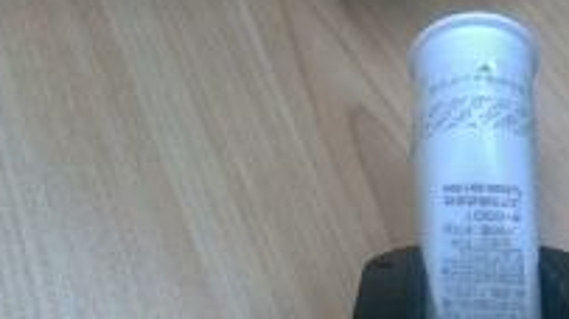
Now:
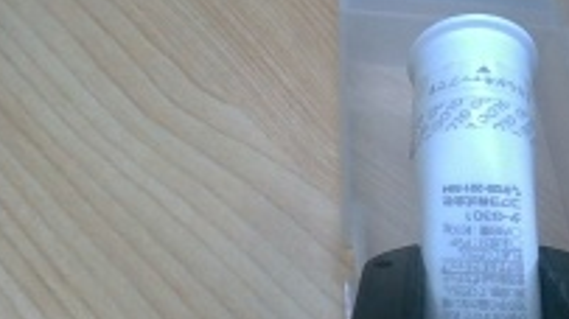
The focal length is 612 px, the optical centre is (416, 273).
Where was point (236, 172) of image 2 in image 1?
out of view
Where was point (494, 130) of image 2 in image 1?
moved
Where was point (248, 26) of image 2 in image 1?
out of view
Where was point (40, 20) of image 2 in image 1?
out of view
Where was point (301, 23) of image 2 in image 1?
out of view
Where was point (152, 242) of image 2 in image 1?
out of view
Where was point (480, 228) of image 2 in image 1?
moved
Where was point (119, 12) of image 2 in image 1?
out of view
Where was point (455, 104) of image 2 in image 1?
moved
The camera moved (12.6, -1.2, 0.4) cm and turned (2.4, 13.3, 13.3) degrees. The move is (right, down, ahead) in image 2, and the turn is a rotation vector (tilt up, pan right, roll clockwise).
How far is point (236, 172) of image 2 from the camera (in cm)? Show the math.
In image 1: out of view, so can't triangulate
Depth by eye ≈ 17.3 cm
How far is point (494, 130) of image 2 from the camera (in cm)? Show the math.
In image 1: it moved, so can't triangulate
Depth by eye ≈ 10.8 cm
